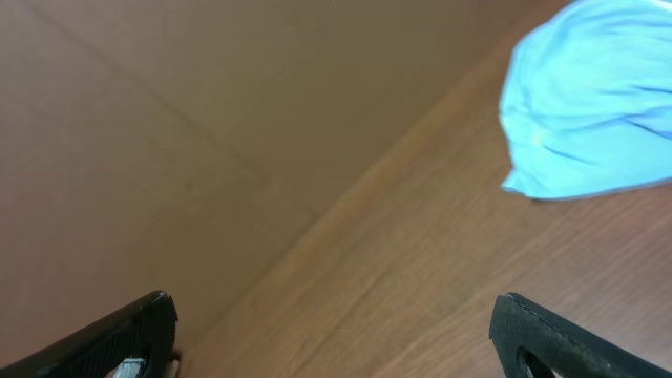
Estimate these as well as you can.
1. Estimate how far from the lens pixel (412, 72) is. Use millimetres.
626 millimetres
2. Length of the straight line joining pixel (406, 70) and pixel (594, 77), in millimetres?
299 millimetres
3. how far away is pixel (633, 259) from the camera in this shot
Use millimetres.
279 millimetres
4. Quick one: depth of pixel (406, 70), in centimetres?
62.2 centimetres
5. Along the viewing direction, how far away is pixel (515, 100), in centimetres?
47.4 centimetres
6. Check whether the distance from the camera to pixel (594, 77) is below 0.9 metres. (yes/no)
yes
